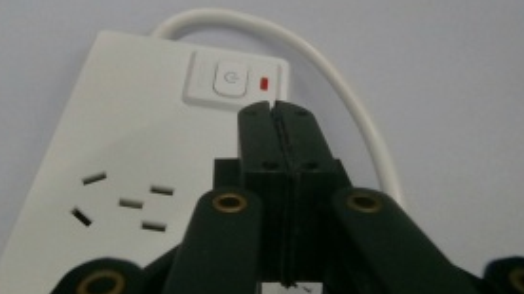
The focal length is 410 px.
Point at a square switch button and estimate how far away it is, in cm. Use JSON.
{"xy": [230, 78], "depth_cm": 16.8}
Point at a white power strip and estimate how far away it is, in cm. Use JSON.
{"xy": [131, 162], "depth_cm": 14.4}
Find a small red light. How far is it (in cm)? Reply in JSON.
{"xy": [264, 84], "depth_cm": 16.8}
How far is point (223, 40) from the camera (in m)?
0.215
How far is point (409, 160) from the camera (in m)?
0.187
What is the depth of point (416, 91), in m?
0.212
